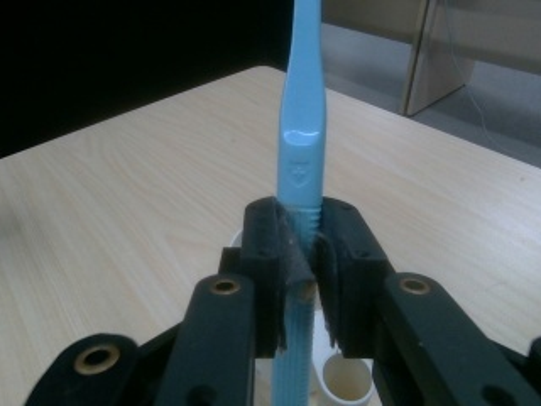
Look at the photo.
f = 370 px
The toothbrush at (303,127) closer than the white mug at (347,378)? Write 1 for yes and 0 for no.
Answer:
1
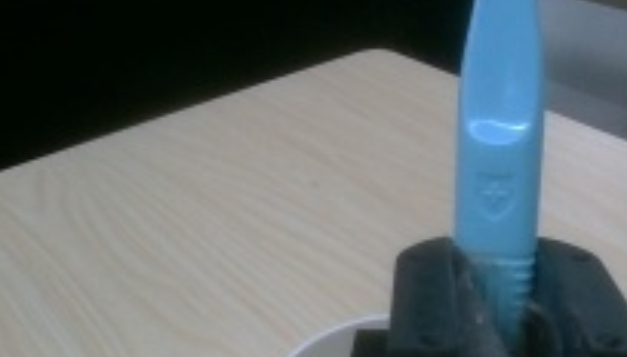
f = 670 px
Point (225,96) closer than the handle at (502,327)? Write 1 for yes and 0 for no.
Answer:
0
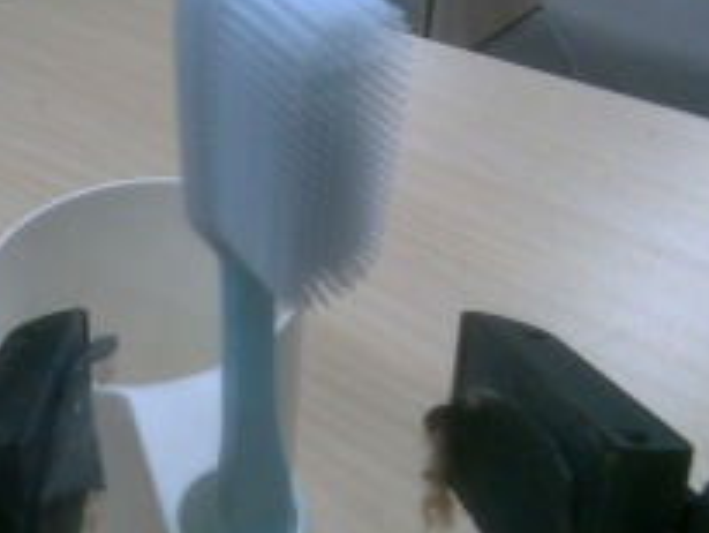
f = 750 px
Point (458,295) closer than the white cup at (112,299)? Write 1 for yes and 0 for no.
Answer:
0
